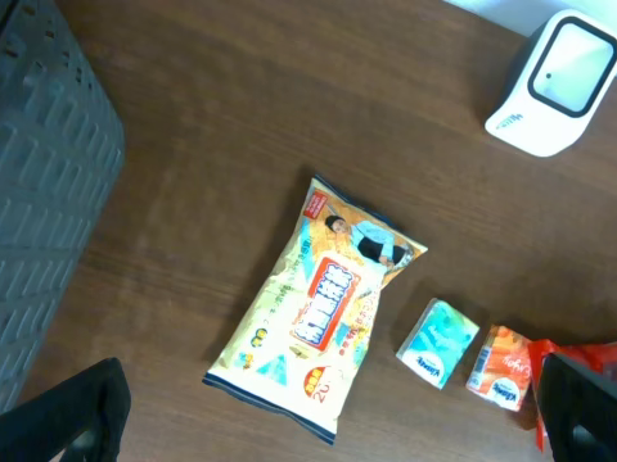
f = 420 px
What lateral correction lines the TCP up with the grey lattice crate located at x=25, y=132? Report lengths in cm. Return JSON. Count right as positive.
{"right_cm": -16.9}

Along the approach direction, how far is the grey lattice crate past the fingertips? Report lengths in cm. Return JSON.
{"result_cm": 15.4}

